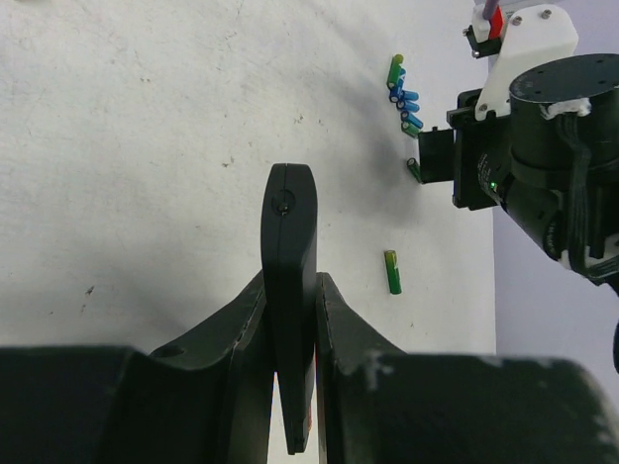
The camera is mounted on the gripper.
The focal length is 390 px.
Which is nearest the camera out of the slim black remote control near [289, 220] and pixel [154, 39]?
Answer: slim black remote control near [289, 220]
Could you work out the distance between pixel [374, 113] and the slim black remote control near [289, 220], in cm? No need to be exact. Digits only.
Answer: 31
What distance is pixel [528, 131] from the camera at, in cm? No need to be exact. Digits only.
Answer: 21
What distance separates pixel [284, 151] from the camera, in cm? No need to be exact. Digits only.
Answer: 26
From where the camera sits, does pixel [104, 148] lie nearer than pixel [407, 151]? True or false?
Answer: True
quick check: pixel [374, 113] or pixel [40, 315] closer to cam?
Answer: pixel [40, 315]
Can you measure pixel [154, 39] to pixel [284, 151], in cm? No need to be exact. Digits only.
Answer: 10
